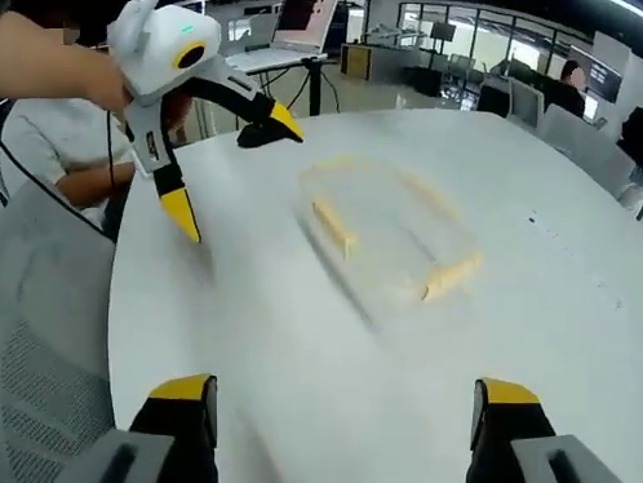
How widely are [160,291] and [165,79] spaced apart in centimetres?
20.8

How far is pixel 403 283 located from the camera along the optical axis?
0.857ft

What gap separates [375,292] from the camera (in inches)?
9.99

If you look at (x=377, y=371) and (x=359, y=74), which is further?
(x=359, y=74)

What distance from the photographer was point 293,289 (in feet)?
0.844

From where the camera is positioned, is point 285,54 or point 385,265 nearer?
point 385,265

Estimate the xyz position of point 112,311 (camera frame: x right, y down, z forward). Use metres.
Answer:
(-0.234, 0.075, 0.230)

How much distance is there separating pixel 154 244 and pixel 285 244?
0.177 m

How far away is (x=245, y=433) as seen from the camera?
0.160 meters

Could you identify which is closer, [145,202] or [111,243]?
[111,243]

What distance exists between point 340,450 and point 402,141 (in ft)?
1.753

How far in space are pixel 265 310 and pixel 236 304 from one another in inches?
1.15

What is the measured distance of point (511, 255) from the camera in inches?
11.30

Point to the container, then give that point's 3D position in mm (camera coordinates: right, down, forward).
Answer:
[386,229], at (78, -15, 319)

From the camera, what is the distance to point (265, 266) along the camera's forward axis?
279 millimetres

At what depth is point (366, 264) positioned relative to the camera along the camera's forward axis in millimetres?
280

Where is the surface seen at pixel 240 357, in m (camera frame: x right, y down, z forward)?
(-0.069, 0.096, 0.207)

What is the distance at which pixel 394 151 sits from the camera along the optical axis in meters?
0.479
